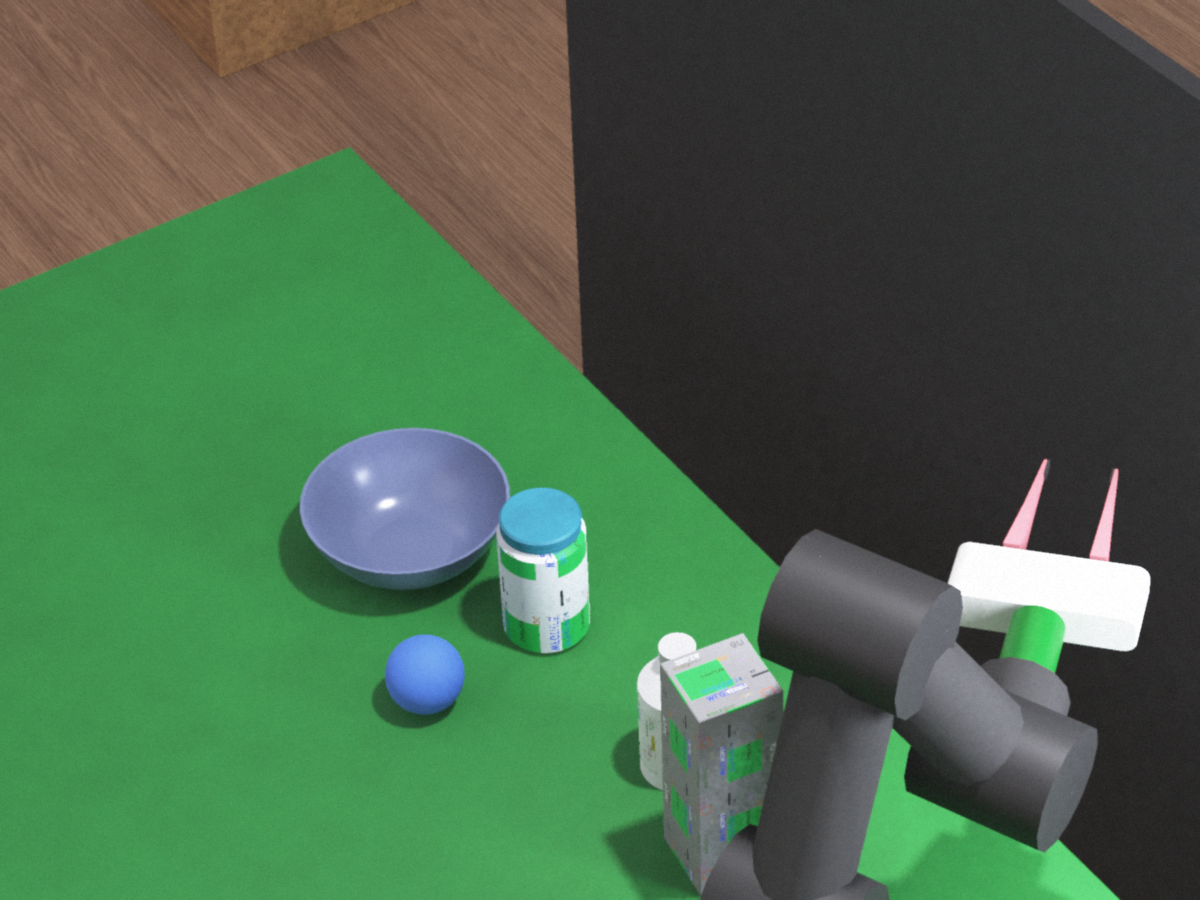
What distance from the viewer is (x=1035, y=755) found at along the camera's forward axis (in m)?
2.053

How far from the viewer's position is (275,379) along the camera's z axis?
272.1 centimetres

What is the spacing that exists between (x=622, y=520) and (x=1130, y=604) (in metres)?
0.541

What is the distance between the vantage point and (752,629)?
2.462m

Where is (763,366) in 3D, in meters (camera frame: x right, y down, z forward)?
(0.173, -0.088, 3.015)

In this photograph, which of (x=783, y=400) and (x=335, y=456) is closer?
(x=335, y=456)

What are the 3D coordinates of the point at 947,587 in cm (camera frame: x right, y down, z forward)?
(23.9, 9.5, 196.0)

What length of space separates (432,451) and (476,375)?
0.164 metres

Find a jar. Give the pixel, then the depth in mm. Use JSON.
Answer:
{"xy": [543, 570], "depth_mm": 2373}

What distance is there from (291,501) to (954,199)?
0.661 m

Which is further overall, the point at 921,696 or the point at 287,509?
the point at 287,509

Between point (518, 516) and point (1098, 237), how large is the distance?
541 mm

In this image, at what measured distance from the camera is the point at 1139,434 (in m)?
2.462

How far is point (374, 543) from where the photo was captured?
2548 millimetres

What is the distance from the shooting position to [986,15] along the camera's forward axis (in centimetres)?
240.3

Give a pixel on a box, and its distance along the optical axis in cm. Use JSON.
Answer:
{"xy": [715, 748], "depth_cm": 213.9}

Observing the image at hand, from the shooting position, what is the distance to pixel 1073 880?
225.2 centimetres

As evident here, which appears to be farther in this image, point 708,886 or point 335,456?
point 335,456

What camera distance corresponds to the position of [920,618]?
1.933 m
